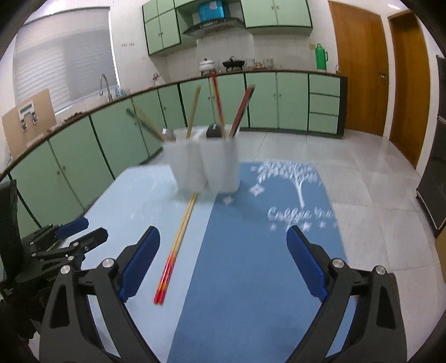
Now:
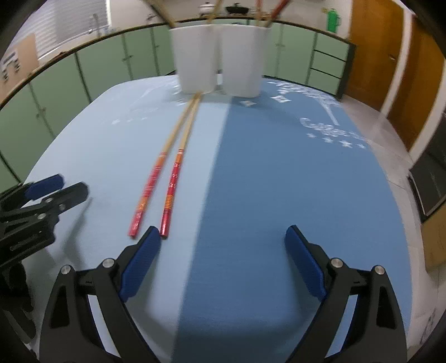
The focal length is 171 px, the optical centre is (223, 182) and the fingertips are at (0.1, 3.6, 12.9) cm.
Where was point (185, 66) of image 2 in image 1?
[178, 172]
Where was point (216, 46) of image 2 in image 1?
[198, 157]
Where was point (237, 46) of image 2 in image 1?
[212, 157]
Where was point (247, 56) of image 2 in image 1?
[222, 163]
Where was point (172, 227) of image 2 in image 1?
[166, 299]
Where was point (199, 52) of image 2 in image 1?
[186, 162]
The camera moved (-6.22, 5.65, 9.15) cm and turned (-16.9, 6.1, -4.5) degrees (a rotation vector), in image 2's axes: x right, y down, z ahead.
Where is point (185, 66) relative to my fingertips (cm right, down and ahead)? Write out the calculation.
Same point in image 1: (178, 172)
Lens distortion: too large to triangulate
Depth: about 22.1 cm
Right of the camera: about -6.1 cm
Down from the camera: about -18.4 cm
From the fingertips = (right, down, depth) - fingertips = (-6.1, -18.4, 22.1) - (0.1, 3.6, 12.9) = (-6.2, -22.0, 9.2) cm
Is that point where the fingertips would close? no
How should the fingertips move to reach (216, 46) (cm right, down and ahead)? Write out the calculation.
Same point in image 1: (198, 157)
Lens distortion: too large to triangulate
Depth: about 19.2 cm
Right of the camera: about -1.0 cm
Down from the camera: about -19.8 cm
From the fingertips = (right, down, depth) - fingertips = (-1.0, -19.8, 19.2) - (0.1, 3.6, 12.9) = (-1.1, -23.4, 6.3) cm
Is that point where the fingertips would close? no
